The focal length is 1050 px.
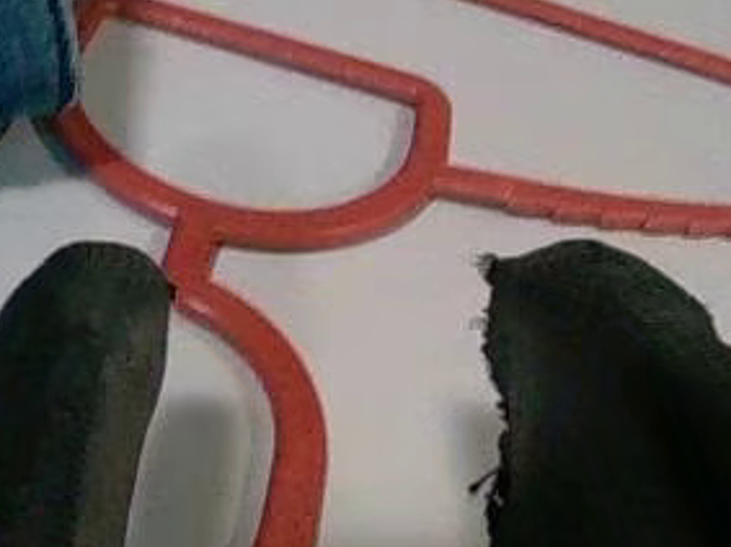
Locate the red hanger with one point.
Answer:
(510, 187)

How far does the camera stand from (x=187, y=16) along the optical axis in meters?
0.205

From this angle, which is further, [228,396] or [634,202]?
[634,202]

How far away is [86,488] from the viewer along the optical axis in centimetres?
6.9

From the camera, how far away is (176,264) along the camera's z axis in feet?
0.523

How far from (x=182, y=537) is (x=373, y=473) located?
0.028 metres

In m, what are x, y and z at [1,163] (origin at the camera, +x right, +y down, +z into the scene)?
(-0.060, -0.018, 0.165)

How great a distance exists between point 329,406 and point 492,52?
115mm

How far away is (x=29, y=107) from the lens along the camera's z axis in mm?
151

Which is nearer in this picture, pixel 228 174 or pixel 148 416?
pixel 148 416

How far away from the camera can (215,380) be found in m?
0.148

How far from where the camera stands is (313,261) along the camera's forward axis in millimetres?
171

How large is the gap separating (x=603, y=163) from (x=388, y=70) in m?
0.047

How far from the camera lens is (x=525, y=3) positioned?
252 mm

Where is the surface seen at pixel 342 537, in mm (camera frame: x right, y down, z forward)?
(-4, 33, 136)

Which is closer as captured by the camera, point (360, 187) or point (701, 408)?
point (701, 408)

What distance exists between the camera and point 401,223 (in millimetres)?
184

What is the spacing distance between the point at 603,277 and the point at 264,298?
0.081 m
